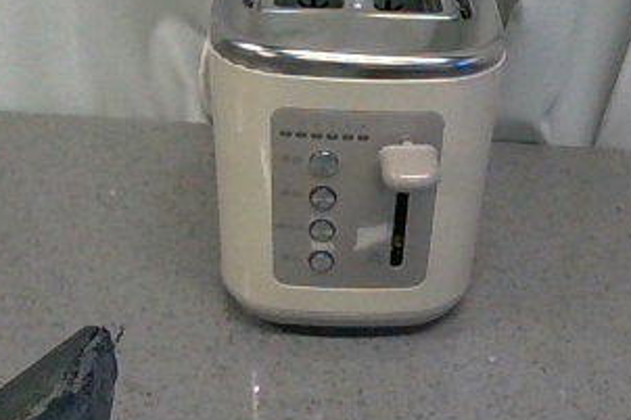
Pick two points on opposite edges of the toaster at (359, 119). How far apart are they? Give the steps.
Real span ≈ 14.2 cm
Opposite edges: (212, 119), (494, 119)
Apparent span = 494 - 212 = 282 px
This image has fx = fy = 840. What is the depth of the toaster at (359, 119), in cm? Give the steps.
Distance from the camera = focal length · real span / apparent span = 840 · 14.2 / 282 = 42.3 cm
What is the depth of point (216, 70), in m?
0.411
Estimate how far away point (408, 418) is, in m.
0.443
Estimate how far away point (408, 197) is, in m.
0.426
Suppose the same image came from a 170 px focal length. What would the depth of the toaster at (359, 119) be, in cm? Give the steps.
Distance from the camera = focal length · real span / apparent span = 170 · 14.2 / 282 = 8.6 cm
